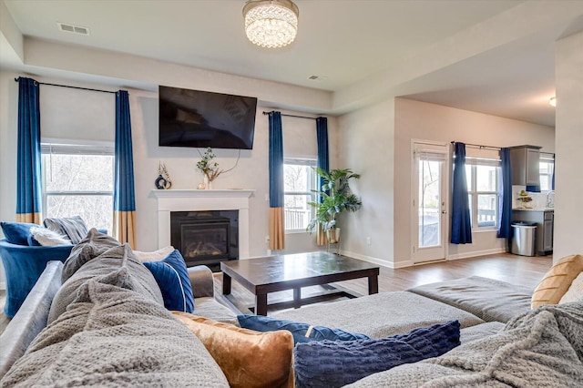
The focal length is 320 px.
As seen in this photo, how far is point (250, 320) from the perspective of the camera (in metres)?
1.11

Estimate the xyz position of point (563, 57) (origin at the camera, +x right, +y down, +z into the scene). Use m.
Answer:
(2.58, -1.29, 3.05)

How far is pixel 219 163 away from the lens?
5.23 metres

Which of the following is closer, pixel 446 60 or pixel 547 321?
pixel 547 321

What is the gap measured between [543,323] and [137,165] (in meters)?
4.88

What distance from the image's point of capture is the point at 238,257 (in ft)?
17.2

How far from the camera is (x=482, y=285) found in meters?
2.36

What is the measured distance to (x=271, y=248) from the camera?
18.3 feet

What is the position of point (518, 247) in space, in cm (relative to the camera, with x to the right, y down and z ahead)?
(440, 103, 623)

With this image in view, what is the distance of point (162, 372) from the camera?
51cm

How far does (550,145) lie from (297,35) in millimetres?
6755

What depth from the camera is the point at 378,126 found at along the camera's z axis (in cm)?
536

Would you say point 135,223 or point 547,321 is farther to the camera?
point 135,223

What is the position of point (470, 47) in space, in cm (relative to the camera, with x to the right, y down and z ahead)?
(196, -160, 353)

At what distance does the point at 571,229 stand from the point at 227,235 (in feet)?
14.0

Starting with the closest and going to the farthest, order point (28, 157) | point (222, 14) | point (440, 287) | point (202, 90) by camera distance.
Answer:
point (440, 287) < point (222, 14) < point (28, 157) < point (202, 90)

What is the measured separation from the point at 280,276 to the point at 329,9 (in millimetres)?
2615

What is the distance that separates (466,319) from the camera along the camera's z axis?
1825 millimetres

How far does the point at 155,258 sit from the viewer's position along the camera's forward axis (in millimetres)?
2273

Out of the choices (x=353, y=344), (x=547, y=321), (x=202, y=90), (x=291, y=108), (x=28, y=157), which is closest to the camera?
(x=547, y=321)

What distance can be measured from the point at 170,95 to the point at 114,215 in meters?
1.84

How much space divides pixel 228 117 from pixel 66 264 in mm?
3903

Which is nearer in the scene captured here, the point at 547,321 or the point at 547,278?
the point at 547,321
